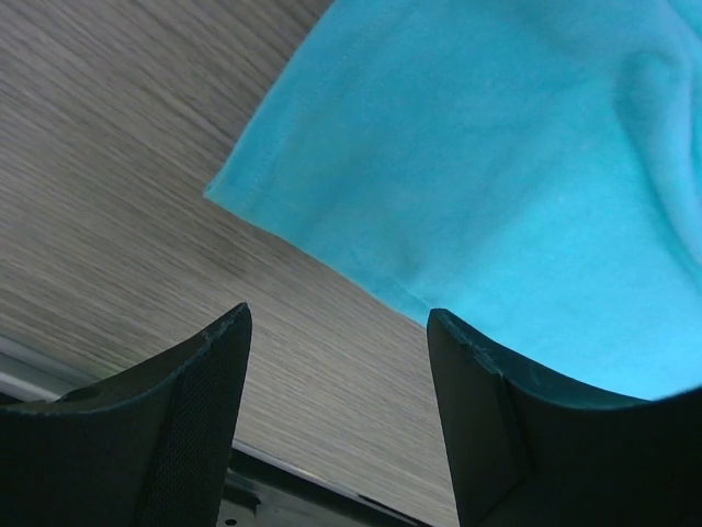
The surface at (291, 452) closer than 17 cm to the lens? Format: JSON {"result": false}
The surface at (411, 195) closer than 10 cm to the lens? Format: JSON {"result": false}
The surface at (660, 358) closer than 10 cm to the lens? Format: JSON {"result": false}
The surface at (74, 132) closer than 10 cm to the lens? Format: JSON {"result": false}
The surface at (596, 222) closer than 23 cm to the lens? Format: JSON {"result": true}
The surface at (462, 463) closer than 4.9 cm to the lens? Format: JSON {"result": false}
